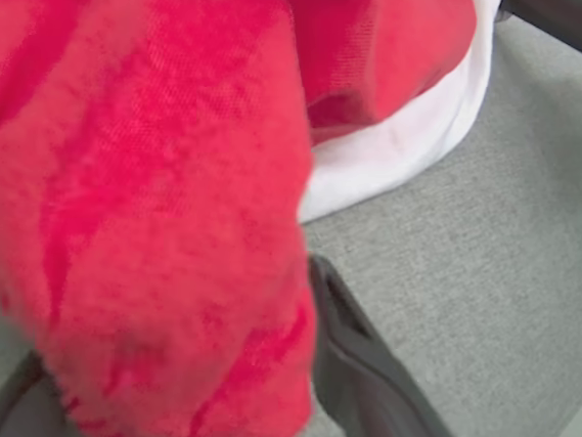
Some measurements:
Say which is nearer to the lens: the point at x=505, y=79 or the point at x=499, y=245. The point at x=499, y=245
Say which is nearer to the lens: the point at x=563, y=273 or the point at x=440, y=130. The point at x=440, y=130
Say which is nearer to the lens: the point at x=394, y=143 or the point at x=323, y=435. The point at x=323, y=435
Can you tell if the point at x=346, y=197 is more than 5.5 centimetres away from the camera? Yes
